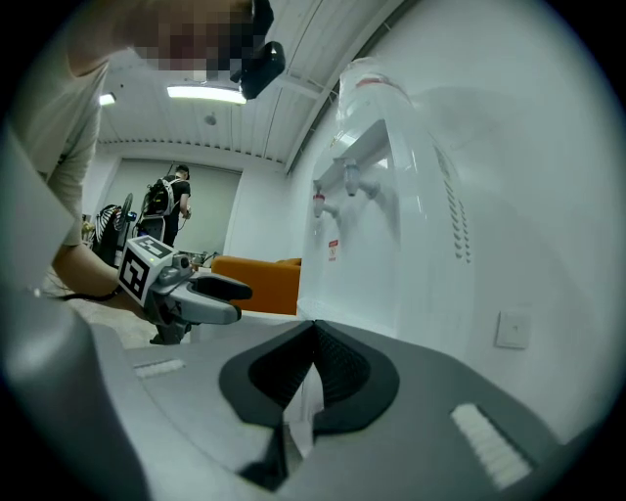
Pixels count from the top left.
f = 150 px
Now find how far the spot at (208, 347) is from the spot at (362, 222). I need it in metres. 0.253
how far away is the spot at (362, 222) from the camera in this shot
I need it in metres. 0.248
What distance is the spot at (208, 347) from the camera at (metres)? 0.063
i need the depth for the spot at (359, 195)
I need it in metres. 0.262
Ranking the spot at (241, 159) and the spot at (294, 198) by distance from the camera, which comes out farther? spot at (241, 159)
